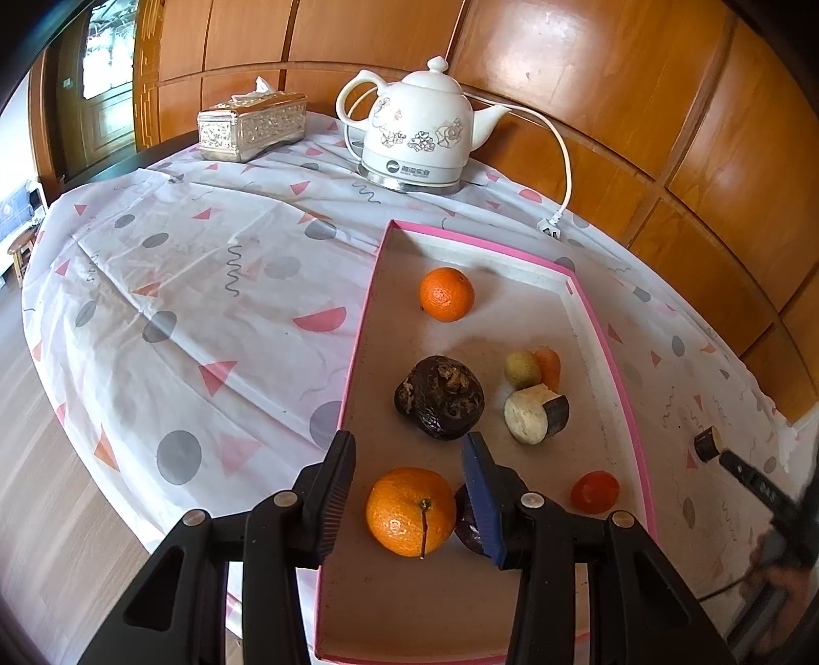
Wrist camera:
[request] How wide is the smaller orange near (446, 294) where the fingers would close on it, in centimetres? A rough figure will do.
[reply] Roughly 4 centimetres.
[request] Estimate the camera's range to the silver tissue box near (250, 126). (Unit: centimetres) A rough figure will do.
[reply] It's about 34 centimetres away.
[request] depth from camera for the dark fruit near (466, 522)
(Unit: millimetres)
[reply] The depth is 126 millimetres.
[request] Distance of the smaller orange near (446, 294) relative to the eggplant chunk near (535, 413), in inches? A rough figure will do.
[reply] Approximately 4 inches.
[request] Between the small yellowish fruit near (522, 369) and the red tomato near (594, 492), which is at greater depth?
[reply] The small yellowish fruit.
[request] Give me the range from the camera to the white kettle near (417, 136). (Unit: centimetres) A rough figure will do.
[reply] Somewhere near 31 centimetres.
